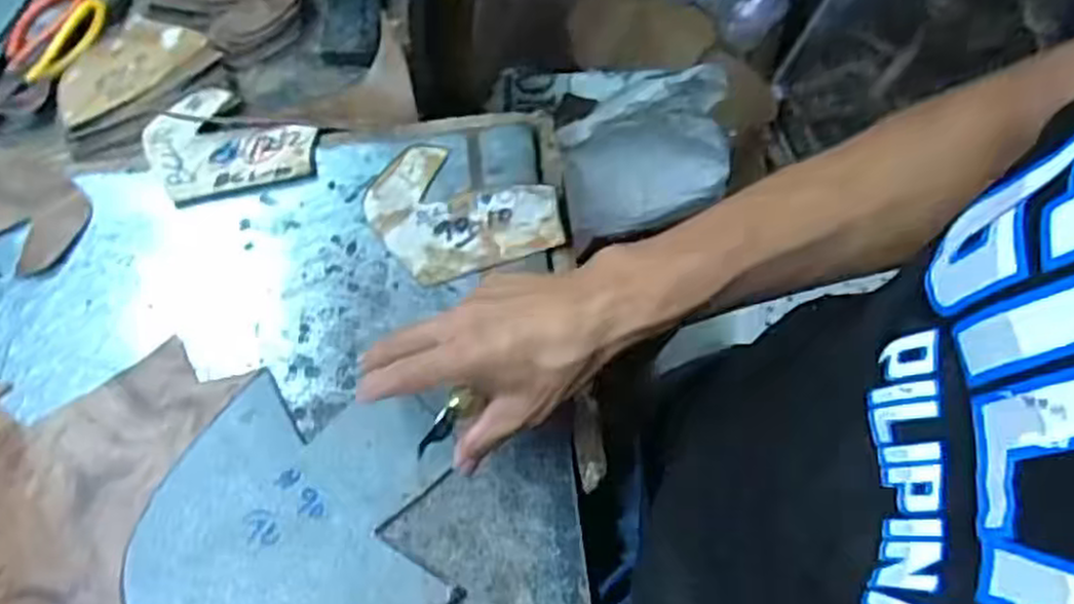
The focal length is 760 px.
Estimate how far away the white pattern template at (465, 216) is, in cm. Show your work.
Endpoints: (364, 215), (561, 215)
True size ≈ 15.1 cm
Apparent size = 561 - 364 = 197 px
Depth = focal length · true size / apparent size = 760 · 15.1 / 197 = 58.3 cm
